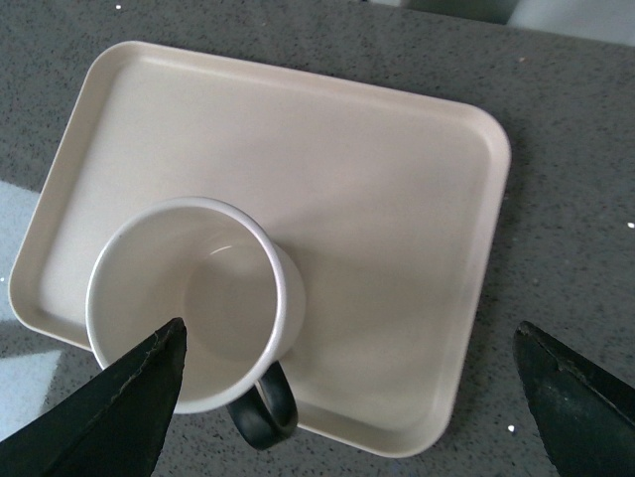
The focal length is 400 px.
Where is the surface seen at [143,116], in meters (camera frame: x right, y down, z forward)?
(-0.133, -0.096, 0.299)

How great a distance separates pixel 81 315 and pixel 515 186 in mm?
309

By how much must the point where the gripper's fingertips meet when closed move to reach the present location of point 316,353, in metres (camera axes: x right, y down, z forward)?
(-0.009, 0.047, 0.151)

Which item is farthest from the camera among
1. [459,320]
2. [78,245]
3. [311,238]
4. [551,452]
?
[78,245]

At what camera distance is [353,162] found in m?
0.272

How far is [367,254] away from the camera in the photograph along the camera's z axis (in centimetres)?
25.9

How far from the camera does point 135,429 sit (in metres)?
0.076

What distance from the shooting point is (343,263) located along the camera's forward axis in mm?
260

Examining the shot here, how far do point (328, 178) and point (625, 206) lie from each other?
0.189 meters

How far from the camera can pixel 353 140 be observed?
0.275 meters

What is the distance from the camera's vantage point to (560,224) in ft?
0.818

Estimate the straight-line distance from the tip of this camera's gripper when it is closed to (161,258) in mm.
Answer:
148

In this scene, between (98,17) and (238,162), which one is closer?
(238,162)

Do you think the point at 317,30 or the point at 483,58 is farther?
the point at 317,30

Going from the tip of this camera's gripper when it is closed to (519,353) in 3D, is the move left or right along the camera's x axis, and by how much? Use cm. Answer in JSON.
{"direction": "right", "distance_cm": 4.3}

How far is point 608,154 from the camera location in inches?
10.01

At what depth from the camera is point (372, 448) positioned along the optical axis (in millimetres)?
230

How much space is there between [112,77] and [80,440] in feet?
1.046

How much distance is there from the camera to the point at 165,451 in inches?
9.96

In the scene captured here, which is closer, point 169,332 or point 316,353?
point 169,332

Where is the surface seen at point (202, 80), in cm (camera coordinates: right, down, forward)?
(-8.7, -12.3, 29.8)

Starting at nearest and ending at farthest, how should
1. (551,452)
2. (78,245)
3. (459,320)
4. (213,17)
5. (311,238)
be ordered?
1. (551,452)
2. (459,320)
3. (311,238)
4. (78,245)
5. (213,17)

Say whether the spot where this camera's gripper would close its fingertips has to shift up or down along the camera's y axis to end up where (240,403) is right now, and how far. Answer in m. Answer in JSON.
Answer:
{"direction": "down", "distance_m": 0.049}

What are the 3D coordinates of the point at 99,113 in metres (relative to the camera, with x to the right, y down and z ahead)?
(-0.169, -0.100, 0.303)

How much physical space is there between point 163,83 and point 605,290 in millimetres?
338

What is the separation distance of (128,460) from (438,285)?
209mm

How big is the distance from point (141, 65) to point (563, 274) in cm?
33.8
